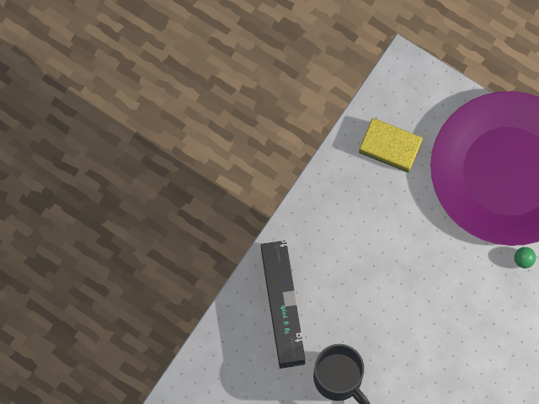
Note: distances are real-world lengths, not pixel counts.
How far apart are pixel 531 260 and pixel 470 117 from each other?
26.5cm

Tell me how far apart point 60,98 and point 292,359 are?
42.32 inches

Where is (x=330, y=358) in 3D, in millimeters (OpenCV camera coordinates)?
(99, 253, 3240)

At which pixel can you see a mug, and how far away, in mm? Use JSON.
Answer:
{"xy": [339, 374], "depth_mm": 3233}

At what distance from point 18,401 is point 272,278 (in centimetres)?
87.0

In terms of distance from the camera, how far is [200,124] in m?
4.037

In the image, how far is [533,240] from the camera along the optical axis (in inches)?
128.68

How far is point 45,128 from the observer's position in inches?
158.84

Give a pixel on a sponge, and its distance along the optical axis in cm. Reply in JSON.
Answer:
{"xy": [390, 145], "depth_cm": 330.6}

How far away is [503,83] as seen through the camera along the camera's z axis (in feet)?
13.313

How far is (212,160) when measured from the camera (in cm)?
401.8

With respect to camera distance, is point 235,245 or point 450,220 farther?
point 235,245

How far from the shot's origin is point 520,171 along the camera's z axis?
331.8 cm

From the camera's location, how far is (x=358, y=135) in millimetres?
3338

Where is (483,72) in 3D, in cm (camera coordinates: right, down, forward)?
(43.6, -26.3, 406.4)

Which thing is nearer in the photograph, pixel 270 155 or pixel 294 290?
pixel 294 290

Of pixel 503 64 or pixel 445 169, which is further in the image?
pixel 503 64

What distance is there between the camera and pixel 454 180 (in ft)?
10.856

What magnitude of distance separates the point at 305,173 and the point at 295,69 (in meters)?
0.777
